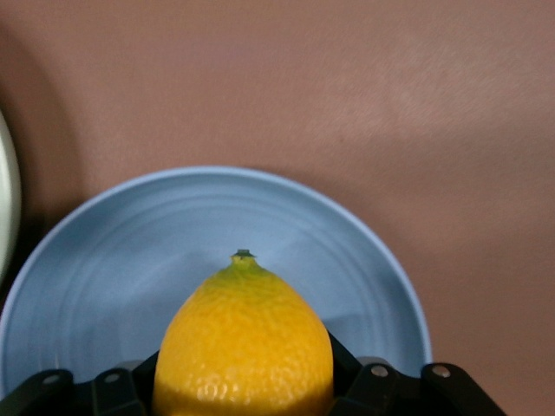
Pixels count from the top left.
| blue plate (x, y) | x=121, y=260 |
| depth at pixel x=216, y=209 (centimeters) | 15.4 |
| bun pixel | can't see any bun |
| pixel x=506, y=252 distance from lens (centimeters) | 17.2 |
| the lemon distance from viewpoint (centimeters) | 9.3 |
